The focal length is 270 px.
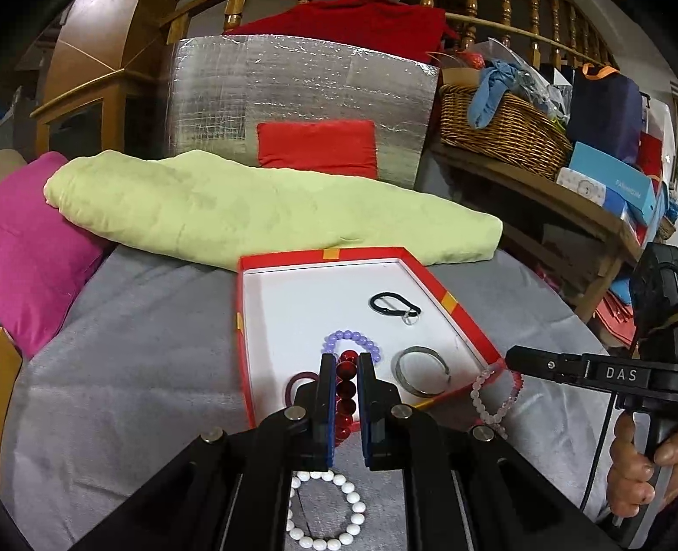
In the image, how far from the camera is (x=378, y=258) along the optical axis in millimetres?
437

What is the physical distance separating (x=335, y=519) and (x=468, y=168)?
3.206ft

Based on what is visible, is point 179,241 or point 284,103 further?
point 284,103

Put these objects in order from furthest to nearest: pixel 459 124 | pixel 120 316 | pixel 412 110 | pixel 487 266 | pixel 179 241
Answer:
pixel 412 110 → pixel 459 124 → pixel 487 266 → pixel 179 241 → pixel 120 316

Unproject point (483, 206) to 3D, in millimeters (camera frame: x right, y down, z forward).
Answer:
(628, -311, 1019)

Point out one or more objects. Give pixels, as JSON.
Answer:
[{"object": "magenta cushion", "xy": [34, 251]}, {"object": "pink bead bracelet", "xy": [495, 398]}, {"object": "silver bangle", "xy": [422, 371]}, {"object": "small ring", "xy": [393, 303]}, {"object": "white bead bracelet", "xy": [327, 511]}, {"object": "dark maroon ring", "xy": [296, 382]}]

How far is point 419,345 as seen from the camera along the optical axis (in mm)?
279

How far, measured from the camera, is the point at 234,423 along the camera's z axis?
0.619 ft

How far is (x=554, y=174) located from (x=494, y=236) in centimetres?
42.5

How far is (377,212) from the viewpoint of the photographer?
0.488 meters

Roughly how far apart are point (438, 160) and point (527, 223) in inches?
17.76

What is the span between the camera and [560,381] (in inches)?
4.83

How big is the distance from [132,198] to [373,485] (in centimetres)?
43.9

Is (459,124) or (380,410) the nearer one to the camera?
(380,410)

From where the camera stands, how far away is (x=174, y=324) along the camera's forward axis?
27.0cm

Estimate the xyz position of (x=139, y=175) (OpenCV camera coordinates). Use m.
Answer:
(-0.312, -0.163, 0.312)

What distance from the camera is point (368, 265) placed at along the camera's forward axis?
0.427 metres

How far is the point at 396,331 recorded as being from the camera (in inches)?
12.08
